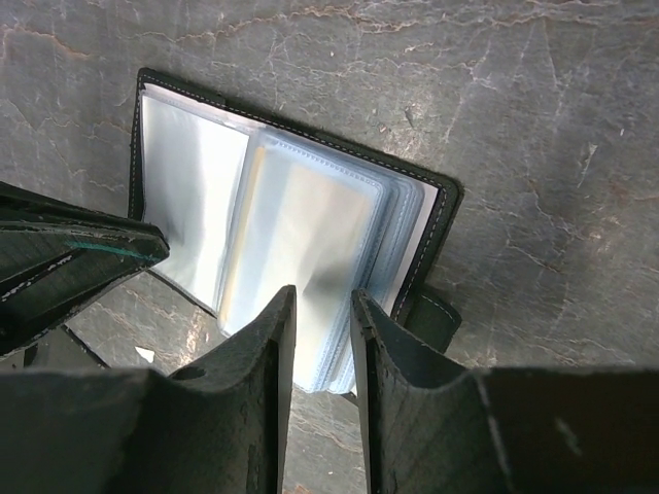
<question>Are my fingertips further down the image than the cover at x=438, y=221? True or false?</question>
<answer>true</answer>
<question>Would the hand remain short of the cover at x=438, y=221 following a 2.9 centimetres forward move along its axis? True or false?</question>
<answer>false</answer>
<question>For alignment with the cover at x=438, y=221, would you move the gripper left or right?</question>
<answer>right</answer>
